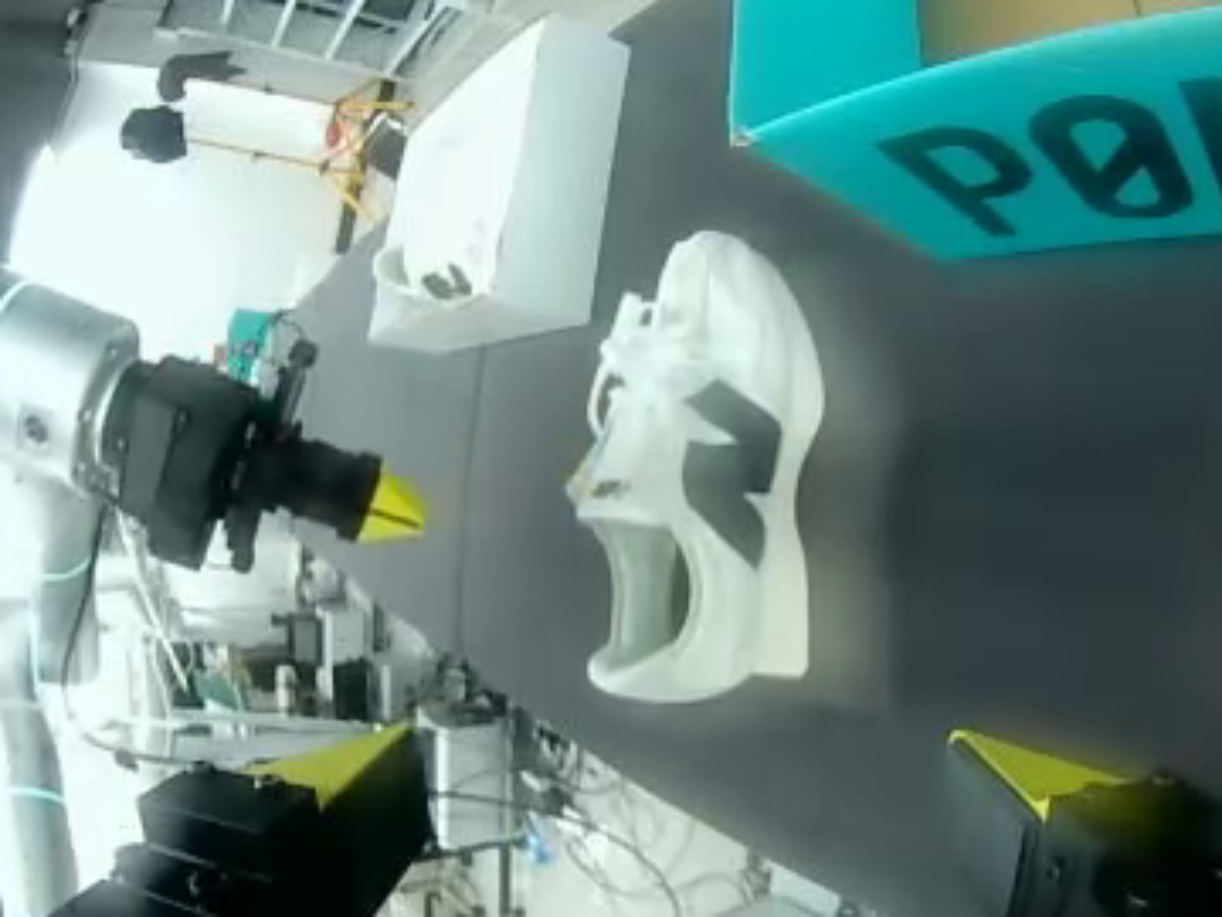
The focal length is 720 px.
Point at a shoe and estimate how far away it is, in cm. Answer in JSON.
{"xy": [704, 399], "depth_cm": 40.0}
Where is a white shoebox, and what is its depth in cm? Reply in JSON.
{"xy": [531, 205], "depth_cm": 56.1}
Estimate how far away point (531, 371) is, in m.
0.69
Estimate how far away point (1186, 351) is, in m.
0.26
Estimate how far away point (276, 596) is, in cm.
412.3
